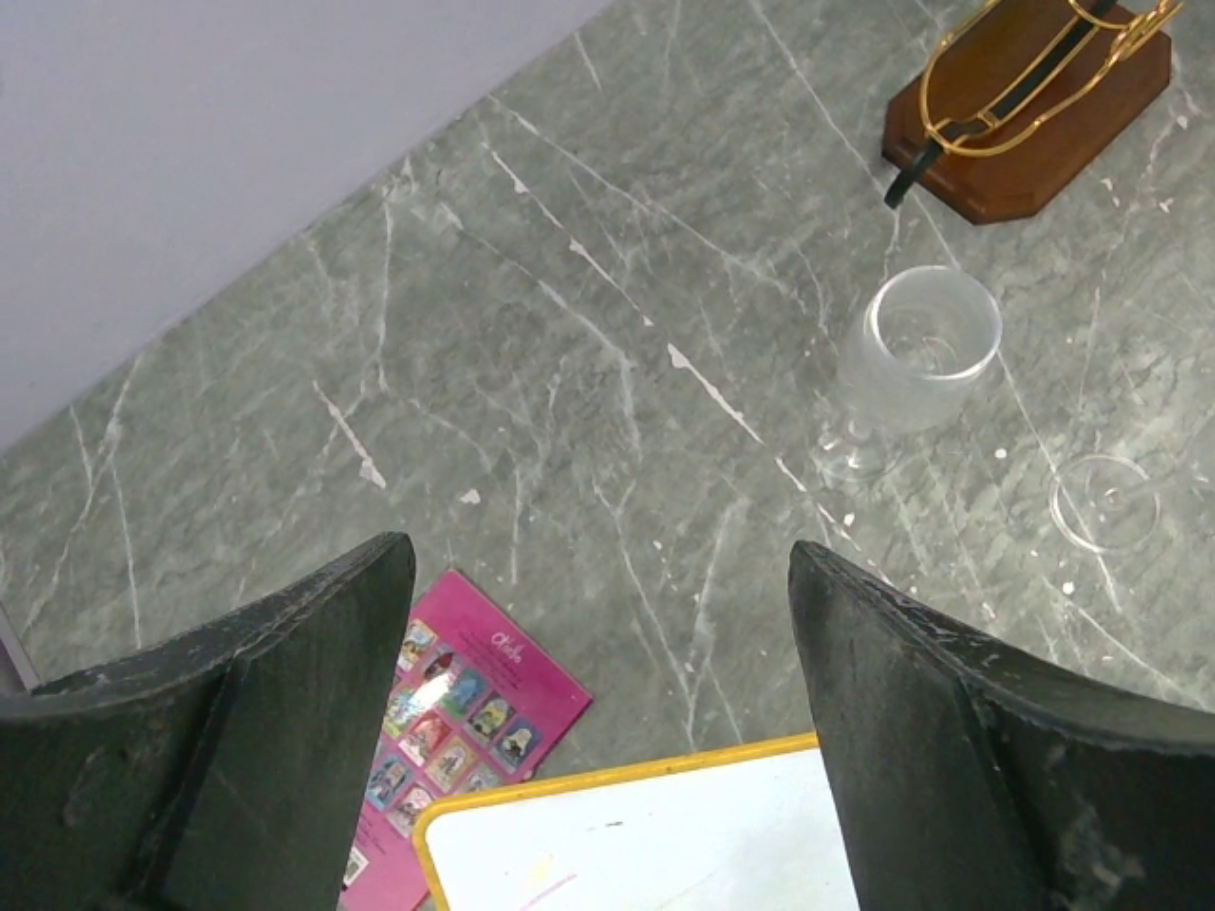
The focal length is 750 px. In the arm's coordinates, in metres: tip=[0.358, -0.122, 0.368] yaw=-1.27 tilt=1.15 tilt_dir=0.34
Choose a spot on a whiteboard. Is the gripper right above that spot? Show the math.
Whiteboard: pixel (735, 834)
Going straight down, the gripper lands at: (666, 639)
Offset right in the image: about 0.035 m
Offset up in the image: about -0.096 m
Image right, in the arm's axes = (cos(yaw), sin(yaw)) = (cos(-1.27), sin(-1.27)) = (0.296, -0.955)
Image up, in the arm's axes = (-sin(yaw), cos(yaw)) = (0.955, 0.296)
Move = offset right * image right + offset up * image up = 0.035 * (0.296, -0.955) + (-0.096) * (0.955, 0.296) = (-0.081, -0.062) m
New position = tip + move = (0.358, -0.122) + (-0.081, -0.062) = (0.277, -0.184) m
Length of the move = sqrt((-0.081)^2 + (-0.062)^2) = 0.102 m
Lined up (within 0.02 m)? 0.102 >= 0.02, so no
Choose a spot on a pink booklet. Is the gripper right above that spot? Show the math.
Pink booklet: pixel (483, 703)
Going straight down, the gripper lands at: (666, 639)
Offset right in the image: about -0.120 m
Offset up in the image: about -0.041 m
Image right, in the arm's axes = (cos(yaw), sin(yaw)) = (cos(-1.27), sin(-1.27)) = (0.296, -0.955)
Image up, in the arm's axes = (-sin(yaw), cos(yaw)) = (0.955, 0.296)
Move = offset right * image right + offset up * image up = -0.120 * (0.296, -0.955) + (-0.041) * (0.955, 0.296) = (-0.075, 0.102) m
New position = tip + move = (0.358, -0.122) + (-0.075, 0.102) = (0.283, -0.020) m
Length of the move = sqrt((-0.075)^2 + 0.102^2) = 0.127 m
Lined up (within 0.02 m)? 0.127 >= 0.02, so no
